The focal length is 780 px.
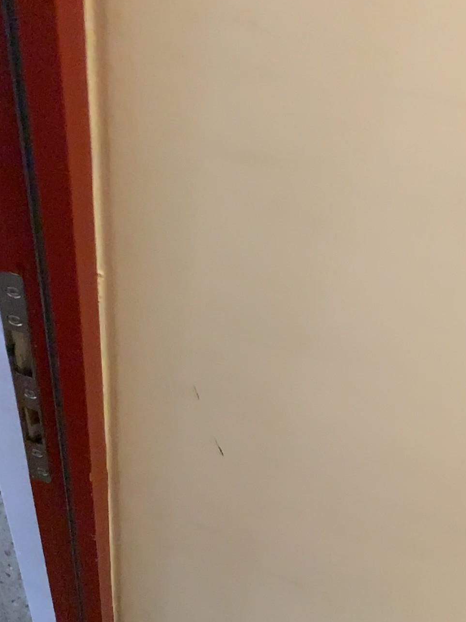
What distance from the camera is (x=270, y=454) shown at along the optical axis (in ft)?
1.68

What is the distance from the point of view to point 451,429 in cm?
44

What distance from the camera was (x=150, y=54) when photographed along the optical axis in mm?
312

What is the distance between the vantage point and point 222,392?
1.56 feet

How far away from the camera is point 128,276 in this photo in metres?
0.42

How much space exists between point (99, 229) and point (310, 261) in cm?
11

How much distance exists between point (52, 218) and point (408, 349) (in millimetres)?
191

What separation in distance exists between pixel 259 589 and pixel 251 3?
1.71 feet

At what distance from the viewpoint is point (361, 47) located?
0.29 m

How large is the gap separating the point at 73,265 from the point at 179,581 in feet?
1.38

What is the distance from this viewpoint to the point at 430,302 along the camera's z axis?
377 mm

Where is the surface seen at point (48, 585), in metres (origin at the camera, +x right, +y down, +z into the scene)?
(-0.17, 0.26, 0.74)

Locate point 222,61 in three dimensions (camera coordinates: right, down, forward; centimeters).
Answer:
(0, -10, 31)

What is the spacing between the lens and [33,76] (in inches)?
12.0

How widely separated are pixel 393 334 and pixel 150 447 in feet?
0.71

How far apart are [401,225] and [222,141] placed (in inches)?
3.4

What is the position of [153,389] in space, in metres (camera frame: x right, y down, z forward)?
(-0.05, 0.05, 0.49)

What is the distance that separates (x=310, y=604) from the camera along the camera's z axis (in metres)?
0.67
